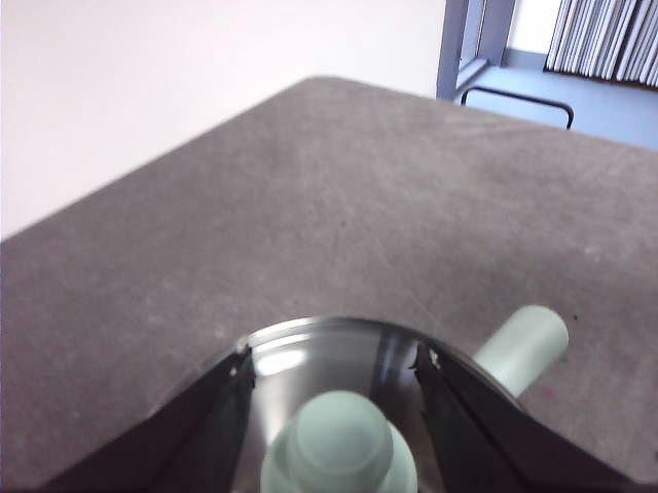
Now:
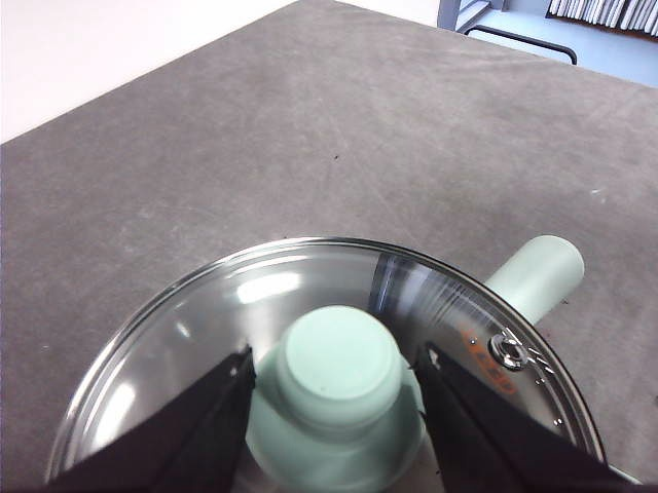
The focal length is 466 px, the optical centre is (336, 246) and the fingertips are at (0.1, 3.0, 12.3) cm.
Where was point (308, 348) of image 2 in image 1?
[315, 432]
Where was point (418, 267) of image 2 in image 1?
[417, 343]
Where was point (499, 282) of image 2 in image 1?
[488, 354]
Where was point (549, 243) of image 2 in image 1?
[533, 315]
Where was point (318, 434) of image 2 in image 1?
out of view
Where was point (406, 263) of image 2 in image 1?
[406, 340]
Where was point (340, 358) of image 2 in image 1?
[342, 442]
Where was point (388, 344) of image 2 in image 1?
[381, 428]
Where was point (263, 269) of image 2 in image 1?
[278, 350]
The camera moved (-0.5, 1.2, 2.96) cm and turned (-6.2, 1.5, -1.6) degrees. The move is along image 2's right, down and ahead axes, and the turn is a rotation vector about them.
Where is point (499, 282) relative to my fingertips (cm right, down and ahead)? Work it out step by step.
Same point in image 1: (488, 354)
Lens distortion: small
Corrected for the turn = (488, 354) rotated by (6.2, -1.5, 1.6) degrees = (470, 305)
Parallax in x = 470 − 499 = -29 px
Pixels from centre = 470 − 336 = 134 px
Depth = (focal length × move right − pixels from centre × move ahead) / parallax = (466 × (-0.5) − 134 × 2.96) / (-29) = (-233 − 396.64) / (-29) = -629.64 / (-29) = 21.7 cm
Right of the camera = (x − centre x) × depth / focal length = (499 − 336) × 21.7 / 466 = 7.6 cm
Down from the camera = (y − centre y) × depth / focal length = (282 − 246) × 21.7 / 466 = 1.7 cm
Offset = (right, down, depth) − fingertips = (7.6, 1.7, 21.7) − (0.1, 3.0, 12.3) = (7.5, -1.3, 9.4) cm
Would closing now pinch that exact spot? no
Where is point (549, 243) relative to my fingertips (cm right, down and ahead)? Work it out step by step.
Same point in image 1: (533, 315)
Lens distortion: small
Corrected for the turn = (533, 315) rotated by (6.2, -1.5, 1.6) degrees = (516, 269)
Parallax in x = 516 − 549 = -33 px
Pixels from centre = 516 − 336 = 180 px
Depth = (focal length × move right − pixels from centre × move ahead) / parallax = (466 × (-0.5) − 180 × 2.96) / (-33) = (-233 − 532.8) / (-33) = -765.8 / (-33) = 23.2 cm
Right of the camera = (x − centre x) × depth / focal length = (549 − 336) × 23.2 / 466 = 10.6 cm
Down from the camera = (y − centre y) × depth / focal length = (243 − 246) × 23.2 / 466 = -0.1 cm
Offset = (right, down, depth) − fingertips = (10.6, -0.1, 23.2) − (0.1, 3.0, 12.3) = (10.5, -3.1, 10.9) cm
Would closing now pinch that exact spot? no
